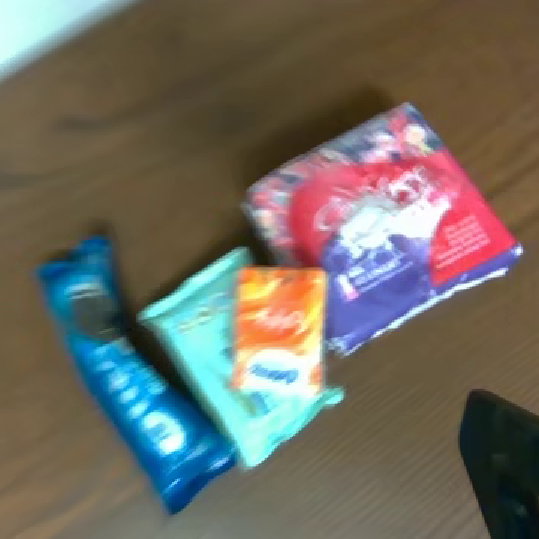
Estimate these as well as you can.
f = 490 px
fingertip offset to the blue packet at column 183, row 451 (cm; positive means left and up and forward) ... (+1, -17, +16)
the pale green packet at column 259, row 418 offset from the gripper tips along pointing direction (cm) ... 17
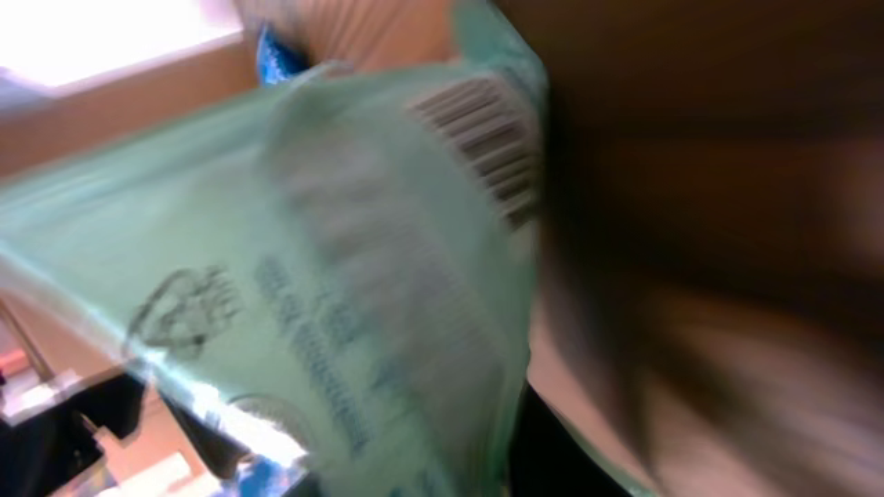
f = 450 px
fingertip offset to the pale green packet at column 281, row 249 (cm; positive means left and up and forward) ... (+2, +5, -2)
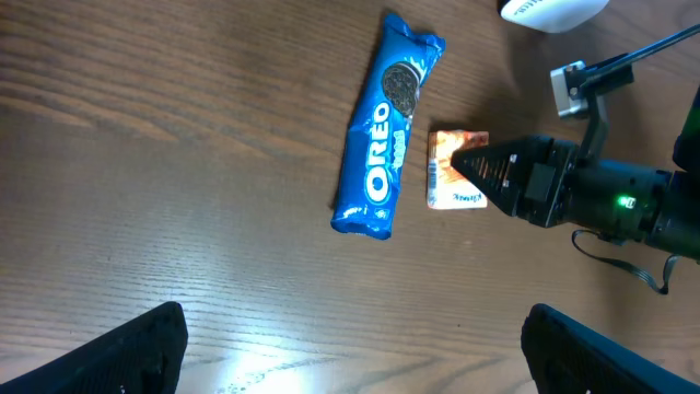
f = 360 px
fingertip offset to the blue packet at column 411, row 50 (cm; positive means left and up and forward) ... (-5, +5, +27)
